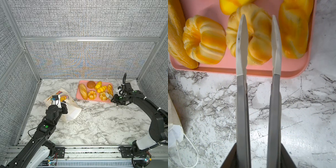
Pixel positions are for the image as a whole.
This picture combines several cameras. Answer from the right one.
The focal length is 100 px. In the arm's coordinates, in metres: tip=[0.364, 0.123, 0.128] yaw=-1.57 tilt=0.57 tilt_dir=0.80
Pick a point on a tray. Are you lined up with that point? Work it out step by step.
Tray: pixel (260, 71)
Where the gripper would land: (258, 149)
Error right in the picture ≈ -0.046 m
Error up in the picture ≈ 0.075 m
Picture right, in the arm's axes = (cos(yaw), sin(yaw)) = (cos(-1.57), sin(-1.57)) = (0.001, -1.000)
Picture up, in the arm's axes = (-sin(yaw), cos(yaw)) = (1.000, 0.001)
Move = error right · picture right + error up · picture up = -0.046 · (0.001, -1.000) + 0.075 · (1.000, 0.001) = (0.075, 0.046) m
Goal = tip + move = (0.364, 0.123) + (0.075, 0.046) = (0.439, 0.169) m
Distance to move = √(0.075² + 0.046²) = 0.088 m
Lined up (within 0.02 m)? 0.088 ≥ 0.02, so no
